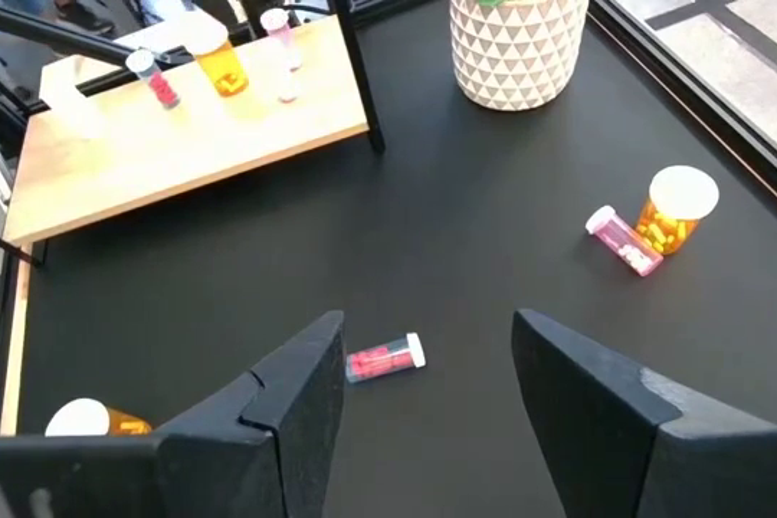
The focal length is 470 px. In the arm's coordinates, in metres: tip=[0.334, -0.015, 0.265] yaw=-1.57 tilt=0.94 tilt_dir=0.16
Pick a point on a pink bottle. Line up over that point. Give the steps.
Pink bottle: at (386, 359)
Where the gripper would land: (489, 481)
Gap right in the image ≈ -0.072 m
Gap up in the image ≈ 0.088 m
Image right, in the arm's axes = (cos(yaw), sin(yaw)) = (cos(-1.57), sin(-1.57)) = (0.001, -1.000)
Image up, in the arm's axes = (-sin(yaw), cos(yaw)) = (1.000, 0.001)
Move = gap right × image right + gap up × image up = -0.072 × (0.001, -1.000) + 0.088 × (1.000, 0.001) = (0.088, 0.072) m
New position = tip + move = (0.334, -0.015) + (0.088, 0.072) = (0.422, 0.057) m
Distance to move = √(0.088² + 0.072²) = 0.114 m
Lined up before the move (within 0.02 m)? 0.114 ≥ 0.02, so no
